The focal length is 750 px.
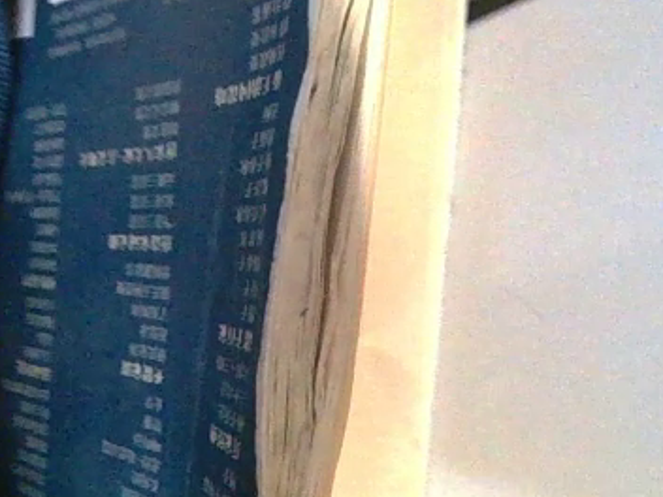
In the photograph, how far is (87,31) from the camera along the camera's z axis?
0.446ft

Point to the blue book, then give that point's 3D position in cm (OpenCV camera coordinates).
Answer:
[145,217], at (-3.1, -0.5, 12.4)

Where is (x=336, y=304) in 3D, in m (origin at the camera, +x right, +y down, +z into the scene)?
(0.000, 0.007, 0.100)

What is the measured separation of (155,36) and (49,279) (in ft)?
0.160

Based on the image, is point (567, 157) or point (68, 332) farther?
point (68, 332)

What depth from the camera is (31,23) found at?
146 mm

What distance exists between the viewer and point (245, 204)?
0.358ft

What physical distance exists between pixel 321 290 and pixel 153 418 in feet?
0.129

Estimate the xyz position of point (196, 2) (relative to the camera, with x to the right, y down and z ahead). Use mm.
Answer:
(-22, -40, 122)

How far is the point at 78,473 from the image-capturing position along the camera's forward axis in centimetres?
12.7

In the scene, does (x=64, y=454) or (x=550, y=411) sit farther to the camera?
(x=64, y=454)

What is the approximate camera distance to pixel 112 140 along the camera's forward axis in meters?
0.130

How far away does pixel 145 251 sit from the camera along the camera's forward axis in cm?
12.3

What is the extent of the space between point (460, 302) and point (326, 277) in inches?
0.82

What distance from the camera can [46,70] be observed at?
14.2 cm

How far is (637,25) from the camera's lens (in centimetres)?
10.0

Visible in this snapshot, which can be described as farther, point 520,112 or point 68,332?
point 68,332

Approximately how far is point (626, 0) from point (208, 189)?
0.204 ft
